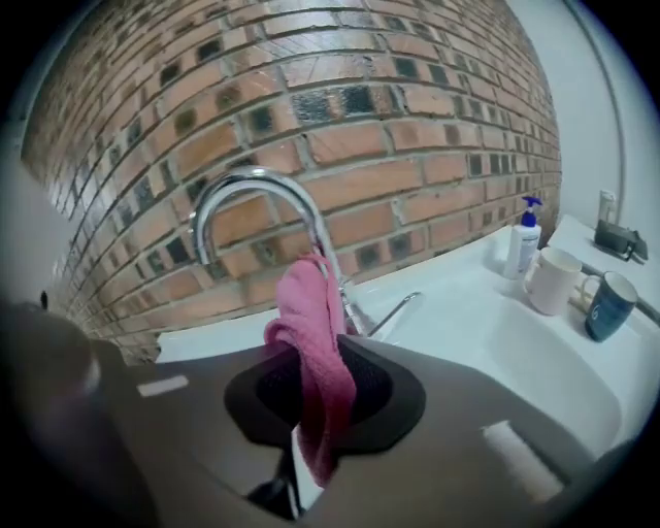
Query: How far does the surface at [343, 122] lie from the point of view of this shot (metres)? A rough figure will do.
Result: Roughly 0.17 m.
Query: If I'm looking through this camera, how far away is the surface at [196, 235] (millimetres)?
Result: 124 mm from the camera.
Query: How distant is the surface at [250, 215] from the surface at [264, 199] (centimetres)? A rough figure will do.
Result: It comes to 3 cm.
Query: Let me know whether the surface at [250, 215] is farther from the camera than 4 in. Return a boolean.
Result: True
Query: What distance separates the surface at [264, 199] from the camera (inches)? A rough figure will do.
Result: About 8 in.
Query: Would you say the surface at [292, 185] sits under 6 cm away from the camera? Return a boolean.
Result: False
